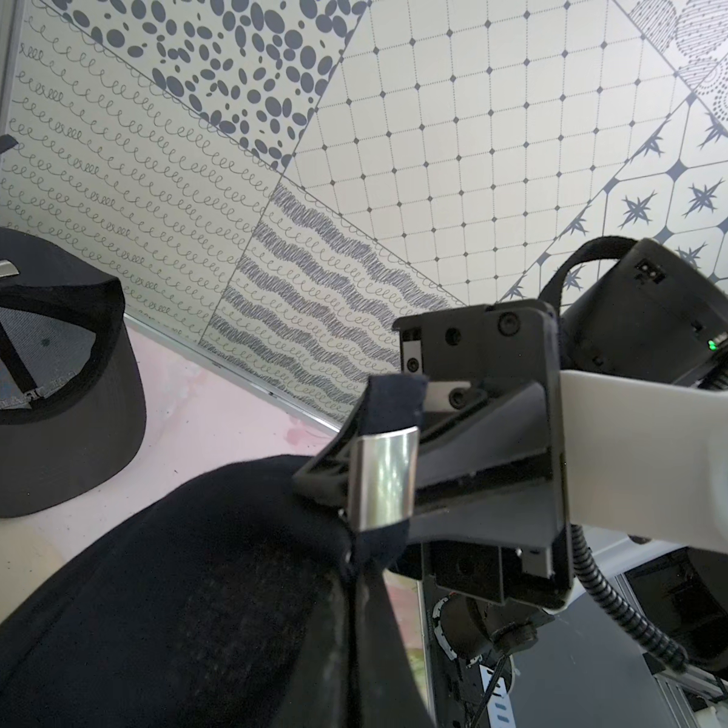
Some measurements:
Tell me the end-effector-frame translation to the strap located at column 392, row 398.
0.9 cm right, 4.0 cm up, 1.4 cm forward
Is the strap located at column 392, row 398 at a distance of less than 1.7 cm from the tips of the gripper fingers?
No
